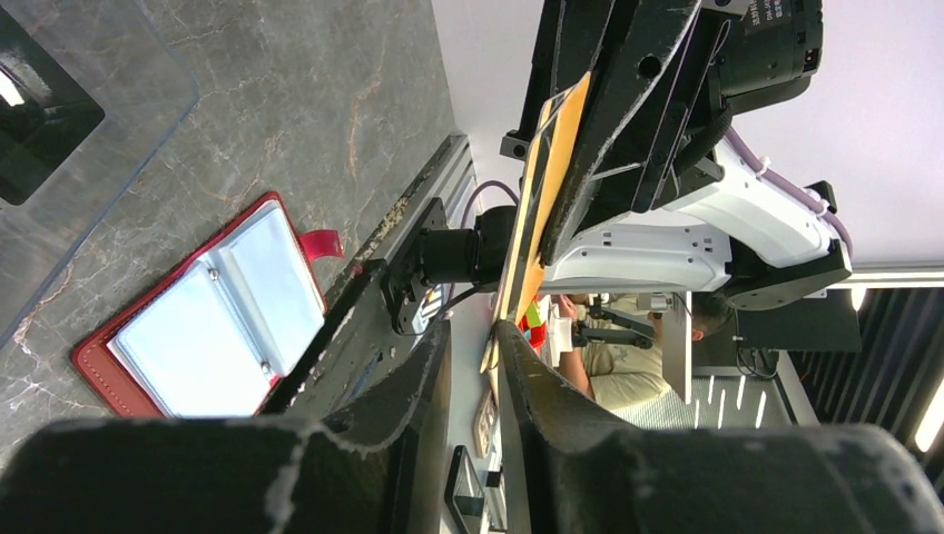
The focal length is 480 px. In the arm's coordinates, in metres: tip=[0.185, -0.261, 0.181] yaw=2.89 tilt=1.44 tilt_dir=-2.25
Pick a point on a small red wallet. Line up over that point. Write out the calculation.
Small red wallet: at (96, 362)
Where the gripper would land: (73, 344)
Gap right in the picture ≈ 0.009 m
Gap up in the picture ≈ -0.007 m
Picture right, in the arm's axes = (cos(yaw), sin(yaw)) = (cos(2.89), sin(2.89)) = (-0.969, 0.249)
Picture up, in the arm's axes = (-sin(yaw), cos(yaw)) = (-0.249, -0.969)
Move = gap right × picture right + gap up × picture up = 0.009 × (-0.969, 0.249) + (-0.007) × (-0.249, -0.969) = (-0.007, 0.009) m
Goal = tip + move = (0.185, -0.261) + (-0.007, 0.009) = (0.178, -0.252) m
Distance to move = √((-0.007)² + 0.009²) = 0.011 m
Lined up to begin with (within 0.02 m)? 0.011 < 0.02, so yes
